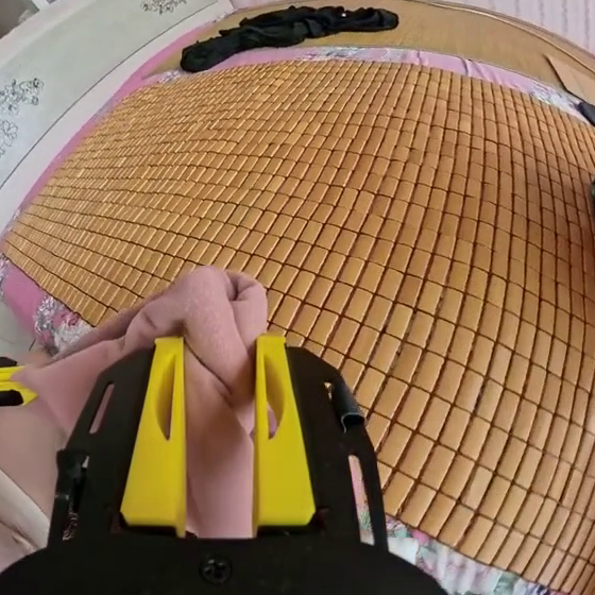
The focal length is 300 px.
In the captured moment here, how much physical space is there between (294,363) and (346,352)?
0.23m

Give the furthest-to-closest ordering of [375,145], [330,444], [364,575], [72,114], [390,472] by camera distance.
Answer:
1. [72,114]
2. [375,145]
3. [390,472]
4. [330,444]
5. [364,575]

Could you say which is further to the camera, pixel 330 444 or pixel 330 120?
pixel 330 120

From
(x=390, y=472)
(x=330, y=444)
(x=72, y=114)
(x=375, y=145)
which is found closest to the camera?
(x=330, y=444)

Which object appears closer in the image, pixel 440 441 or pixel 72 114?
pixel 440 441

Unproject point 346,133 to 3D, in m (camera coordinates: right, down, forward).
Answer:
(0.095, -0.273, 0.472)

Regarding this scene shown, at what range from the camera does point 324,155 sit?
458 mm

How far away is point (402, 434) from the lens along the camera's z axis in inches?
10.53

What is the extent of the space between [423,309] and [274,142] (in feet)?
1.23

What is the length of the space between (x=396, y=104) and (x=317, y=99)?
0.511 feet

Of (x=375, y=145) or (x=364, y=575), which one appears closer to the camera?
(x=364, y=575)

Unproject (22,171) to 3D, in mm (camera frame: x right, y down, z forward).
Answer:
(-956, -519, 730)

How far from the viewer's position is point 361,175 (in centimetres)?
42.3

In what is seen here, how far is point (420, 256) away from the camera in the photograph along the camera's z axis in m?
0.35

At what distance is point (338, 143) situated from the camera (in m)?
0.46

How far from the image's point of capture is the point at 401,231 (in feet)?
1.22

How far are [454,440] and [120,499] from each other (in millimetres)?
298

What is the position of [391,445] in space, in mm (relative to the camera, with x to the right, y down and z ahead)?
(97, 136, 264)

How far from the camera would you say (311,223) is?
0.40 m

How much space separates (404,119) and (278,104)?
0.838 feet

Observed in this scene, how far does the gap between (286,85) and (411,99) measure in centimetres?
27.8

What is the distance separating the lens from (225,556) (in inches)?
1.56

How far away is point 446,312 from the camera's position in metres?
0.32
